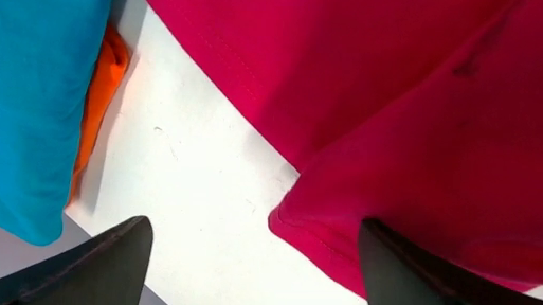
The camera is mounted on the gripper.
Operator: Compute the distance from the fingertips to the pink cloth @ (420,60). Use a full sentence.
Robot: The pink cloth is located 78mm from the end effector's fingertips.
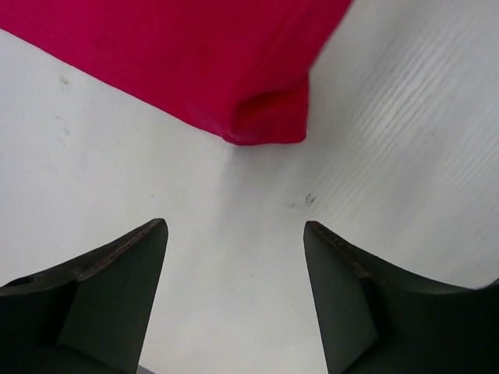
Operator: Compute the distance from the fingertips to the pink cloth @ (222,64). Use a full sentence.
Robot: The pink cloth is located 95mm from the end effector's fingertips.
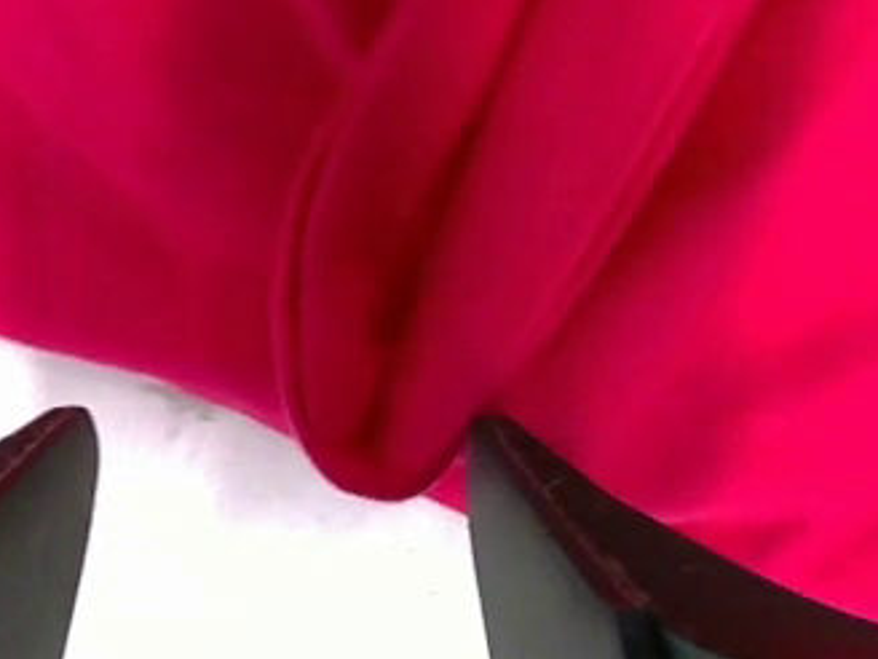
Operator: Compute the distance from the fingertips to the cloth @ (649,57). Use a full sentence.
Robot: The cloth @ (649,57) is located 73mm from the end effector's fingertips.
